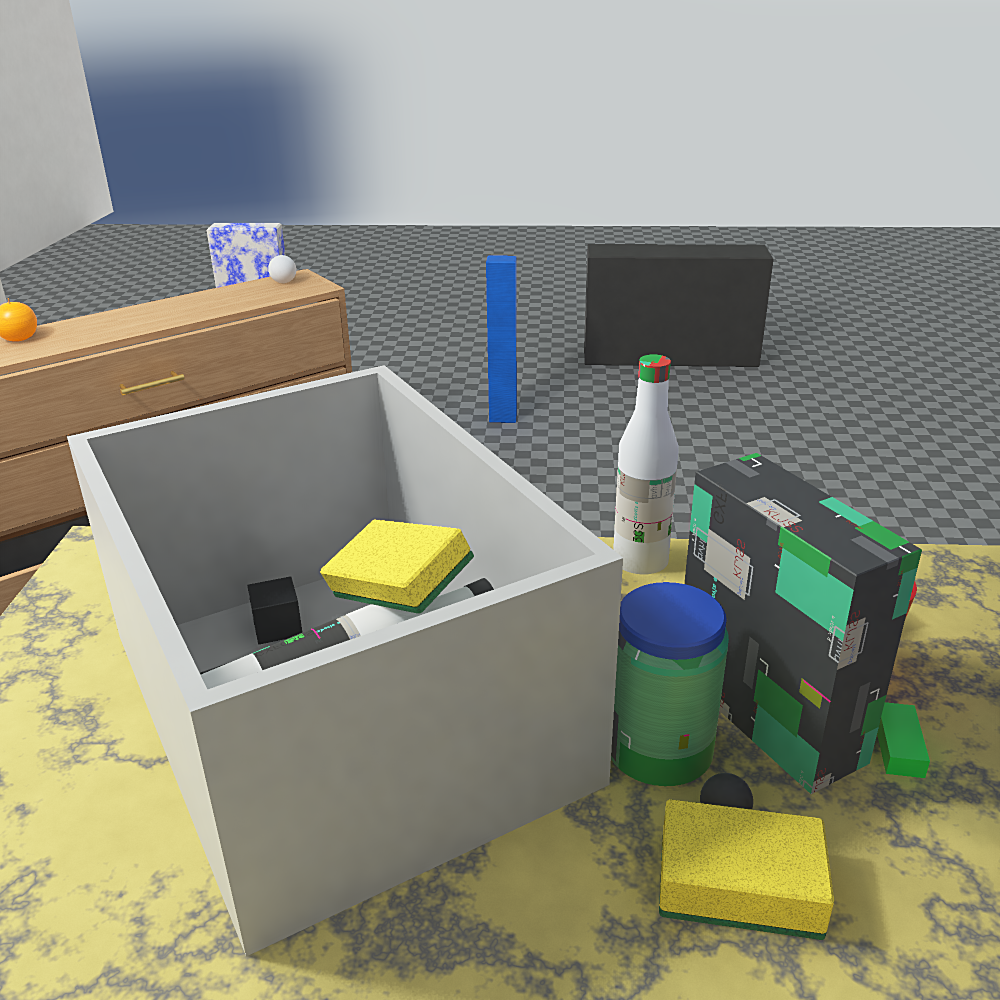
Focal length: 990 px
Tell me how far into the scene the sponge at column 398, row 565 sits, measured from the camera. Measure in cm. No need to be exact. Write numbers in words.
Seventy-four centimetres
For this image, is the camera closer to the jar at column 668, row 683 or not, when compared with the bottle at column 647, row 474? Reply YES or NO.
YES
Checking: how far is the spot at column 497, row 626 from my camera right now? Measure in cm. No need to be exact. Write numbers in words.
Sixty-five centimetres
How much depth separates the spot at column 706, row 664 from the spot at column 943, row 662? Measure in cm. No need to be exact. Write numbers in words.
Nineteen centimetres
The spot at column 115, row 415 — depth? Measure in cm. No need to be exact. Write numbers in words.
One hundred eighty-three centimetres
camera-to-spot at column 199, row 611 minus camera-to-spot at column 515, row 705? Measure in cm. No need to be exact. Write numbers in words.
Twenty-nine centimetres
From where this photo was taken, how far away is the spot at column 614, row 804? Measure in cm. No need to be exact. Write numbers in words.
Seventy-eight centimetres
